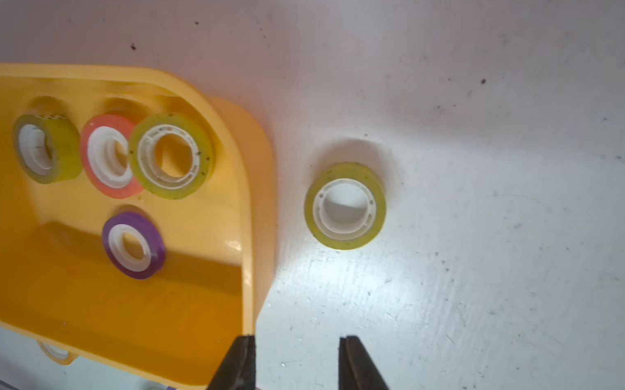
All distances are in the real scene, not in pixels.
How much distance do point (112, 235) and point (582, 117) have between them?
309 mm

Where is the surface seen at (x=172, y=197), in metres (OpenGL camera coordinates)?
(-0.089, -0.001, -0.172)

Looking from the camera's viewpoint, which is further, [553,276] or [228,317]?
[228,317]

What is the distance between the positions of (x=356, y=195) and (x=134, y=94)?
16.0cm

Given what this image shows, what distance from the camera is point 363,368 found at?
0.077 m

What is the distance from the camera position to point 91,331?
0.188m

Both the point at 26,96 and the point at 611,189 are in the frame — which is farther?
the point at 26,96

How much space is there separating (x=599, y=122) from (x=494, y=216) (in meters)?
0.059

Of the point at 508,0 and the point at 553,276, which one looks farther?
the point at 553,276

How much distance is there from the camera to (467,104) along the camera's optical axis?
0.470 feet

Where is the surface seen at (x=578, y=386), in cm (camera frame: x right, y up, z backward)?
(16.1, -10.8, -17.0)

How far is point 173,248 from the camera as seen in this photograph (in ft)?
0.706

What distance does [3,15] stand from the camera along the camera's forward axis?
0.641 feet

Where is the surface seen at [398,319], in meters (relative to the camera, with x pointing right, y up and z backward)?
(0.058, -0.078, -0.187)

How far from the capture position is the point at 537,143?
0.141 m

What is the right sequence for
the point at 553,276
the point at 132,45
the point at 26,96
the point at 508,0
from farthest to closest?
the point at 26,96, the point at 132,45, the point at 553,276, the point at 508,0

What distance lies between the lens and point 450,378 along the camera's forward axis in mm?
189

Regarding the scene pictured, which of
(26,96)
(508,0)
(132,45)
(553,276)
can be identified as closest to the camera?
(508,0)

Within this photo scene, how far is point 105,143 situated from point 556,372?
32.3cm

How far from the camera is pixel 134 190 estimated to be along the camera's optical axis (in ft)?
0.623

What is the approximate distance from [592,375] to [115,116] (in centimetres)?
33.2

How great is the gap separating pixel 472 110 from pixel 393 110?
0.039 meters

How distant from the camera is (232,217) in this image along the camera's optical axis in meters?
0.196
